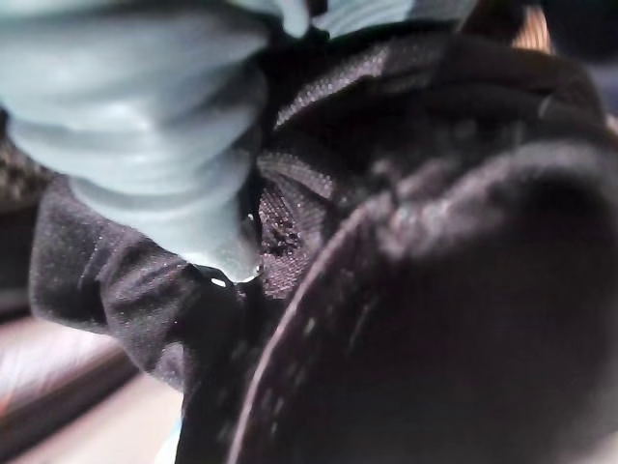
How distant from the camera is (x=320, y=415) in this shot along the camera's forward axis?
79mm

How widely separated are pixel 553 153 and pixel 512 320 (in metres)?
0.041

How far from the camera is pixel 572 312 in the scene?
72mm

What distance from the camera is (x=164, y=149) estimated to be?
0.193 ft

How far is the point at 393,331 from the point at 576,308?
0.042m

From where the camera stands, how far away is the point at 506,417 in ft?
0.224

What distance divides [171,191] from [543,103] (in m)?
0.092

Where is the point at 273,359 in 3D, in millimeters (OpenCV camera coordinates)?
(-6, 31, 85)

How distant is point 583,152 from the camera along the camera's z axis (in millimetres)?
71

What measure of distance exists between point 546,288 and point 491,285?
0.041 ft

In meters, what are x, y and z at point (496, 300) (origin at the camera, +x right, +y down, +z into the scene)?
(0.049, 0.013, 0.074)

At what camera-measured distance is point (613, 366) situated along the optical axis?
67 millimetres

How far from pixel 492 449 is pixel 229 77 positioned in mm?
96

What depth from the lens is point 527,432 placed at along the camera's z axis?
0.218 feet

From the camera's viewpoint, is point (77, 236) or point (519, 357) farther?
point (77, 236)

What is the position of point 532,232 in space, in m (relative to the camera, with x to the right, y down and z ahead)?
(0.060, -0.004, 0.076)

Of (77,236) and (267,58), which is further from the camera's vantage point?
(77,236)

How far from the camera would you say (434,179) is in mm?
73

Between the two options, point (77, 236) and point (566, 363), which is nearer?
point (566, 363)

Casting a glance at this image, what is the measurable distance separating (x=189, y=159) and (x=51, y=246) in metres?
0.069

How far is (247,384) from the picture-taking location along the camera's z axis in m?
0.093
